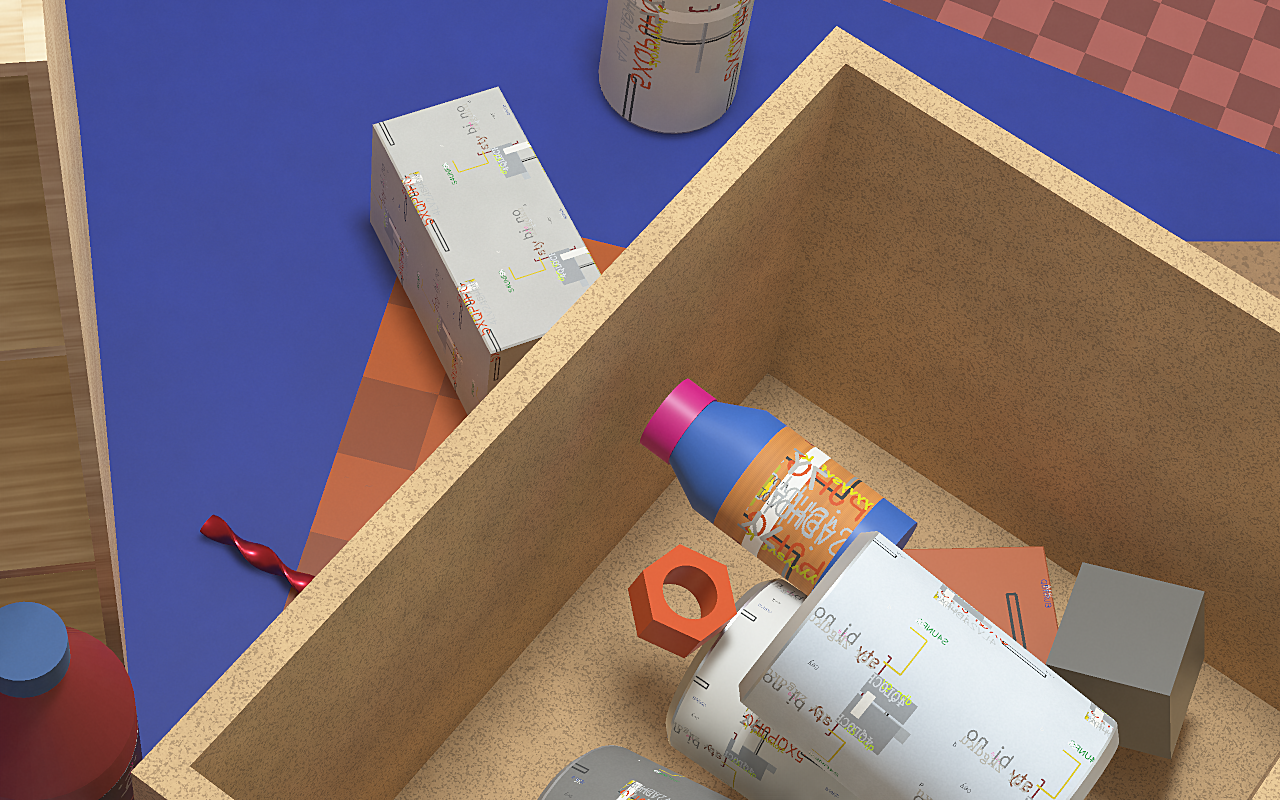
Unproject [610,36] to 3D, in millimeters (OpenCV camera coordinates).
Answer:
(-14, -167, 1272)

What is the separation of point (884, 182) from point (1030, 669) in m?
0.249

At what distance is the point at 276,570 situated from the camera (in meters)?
1.151

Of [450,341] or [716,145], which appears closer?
[450,341]

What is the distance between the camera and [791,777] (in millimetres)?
978

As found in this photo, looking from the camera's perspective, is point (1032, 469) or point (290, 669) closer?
point (290, 669)

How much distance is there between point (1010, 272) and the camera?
1.075 metres

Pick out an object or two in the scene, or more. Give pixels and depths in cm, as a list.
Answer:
- bottle (767, 485): 99.2 cm
- can (922, 692): 89.3 cm

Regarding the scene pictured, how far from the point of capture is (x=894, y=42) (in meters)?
1.347

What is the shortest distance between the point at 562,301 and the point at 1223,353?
28.2 centimetres

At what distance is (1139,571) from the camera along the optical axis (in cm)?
115.9

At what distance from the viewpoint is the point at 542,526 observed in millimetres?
1060

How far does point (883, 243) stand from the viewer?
1.113 m

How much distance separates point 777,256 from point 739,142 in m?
0.113

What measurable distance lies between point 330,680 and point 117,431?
28.3 centimetres

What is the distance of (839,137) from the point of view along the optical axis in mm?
1084

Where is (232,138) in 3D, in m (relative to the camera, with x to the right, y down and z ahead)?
(-0.188, -0.121, 1.276)

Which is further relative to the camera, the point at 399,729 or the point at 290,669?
the point at 399,729
